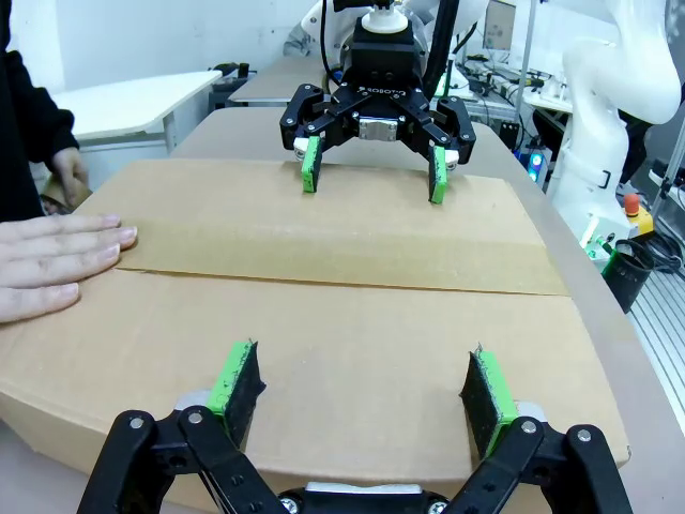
Next, the distance between the spot at pixel [337, 455] and the spot at pixel [209, 61].
Options: 3458 millimetres | 7362 millimetres

3458 millimetres

If I'm looking through this camera, how far away is the spot at pixel [421, 308]?
Options: 187 millimetres | 87 millimetres

187 millimetres

Which one is closer to the lens, the spot at pixel [517, 123] or the spot at pixel [451, 263], in this image?
Options: the spot at pixel [517, 123] | the spot at pixel [451, 263]

the spot at pixel [451, 263]

depth check: the spot at pixel [209, 61] beyond the spot at pixel [90, 439]?
Options: No | Yes

Yes

Which one is closer to the lens, the spot at pixel [93, 328] or the spot at pixel [337, 455], in this image?
Options: the spot at pixel [337, 455] | the spot at pixel [93, 328]

the spot at pixel [337, 455]

